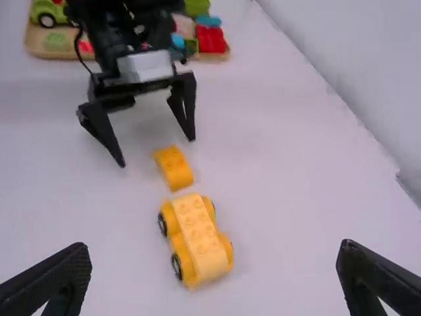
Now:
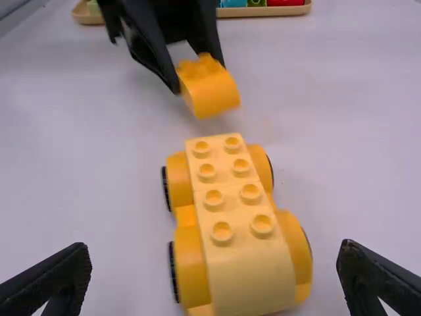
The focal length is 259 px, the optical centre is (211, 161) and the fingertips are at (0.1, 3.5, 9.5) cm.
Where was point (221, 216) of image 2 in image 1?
[199, 242]
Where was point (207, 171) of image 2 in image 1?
[188, 221]
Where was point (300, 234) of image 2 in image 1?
[230, 245]
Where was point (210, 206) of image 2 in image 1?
[193, 238]
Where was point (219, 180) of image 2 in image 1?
[194, 225]
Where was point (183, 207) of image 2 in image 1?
[175, 235]
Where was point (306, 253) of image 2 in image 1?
[231, 252]
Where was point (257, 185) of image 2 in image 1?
[211, 226]
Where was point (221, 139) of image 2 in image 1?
[191, 201]
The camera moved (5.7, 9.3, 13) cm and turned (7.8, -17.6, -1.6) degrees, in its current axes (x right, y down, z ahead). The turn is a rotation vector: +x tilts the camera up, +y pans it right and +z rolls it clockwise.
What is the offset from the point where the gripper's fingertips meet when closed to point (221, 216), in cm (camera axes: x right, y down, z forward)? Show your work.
In image 1: (199, 242)
Lens distortion: small
Without the rotation = (199, 242) rotated by (-7.8, 17.6, 1.6) degrees = (279, 287)
Parallax in y = 287 - 216 = 71 px
Pixels from centre = 287 - 161 = 126 px
Depth = (focal length · move down - pixels from centre · move ahead) / parallax = (259 · 9.3 - 126 · 13) / 71 = (2408.7 - 1638) / 71 = 770.7 / 71 = 10.9 cm
Right of the camera = (x - centre x) · depth / focal length = (221 - 211) · 10.9 / 259 = 0.4 cm
Down from the camera = (y - centre y) · depth / focal length = (216 - 161) · 10.9 / 259 = 2.3 cm
Offset = (right, down, depth) - fingertips = (0.4, 2.3, 10.9) - (0.1, 3.5, 9.5) = (0.3, -1.2, 1.4) cm
If I closed now, would that point be between the fingertips? no
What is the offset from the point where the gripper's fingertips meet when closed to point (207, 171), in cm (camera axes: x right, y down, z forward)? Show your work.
In image 1: (188, 221)
Lens distortion: small
Without the rotation = (188, 221) rotated by (-7.8, 17.6, 1.6) degrees = (267, 262)
Parallax in y = 262 - 171 = 91 px
Pixels from centre = 262 - 161 = 101 px
Depth = (focal length · move down - pixels from centre · move ahead) / parallax = (259 · 9.3 - 101 · 13) / 91 = (2408.7 - 1313) / 91 = 1095.7 / 91 = 12.0 cm
Right of the camera = (x - centre x) · depth / focal length = (207 - 211) · 12.0 / 259 = -0.2 cm
Down from the camera = (y - centre y) · depth / focal length = (171 - 161) · 12.0 / 259 = 0.5 cm
Offset = (right, down, depth) - fingertips = (-0.2, 0.5, 12.0) - (0.1, 3.5, 9.5) = (-0.3, -3.0, 2.5) cm
If I closed now, would that point be between the fingertips? no
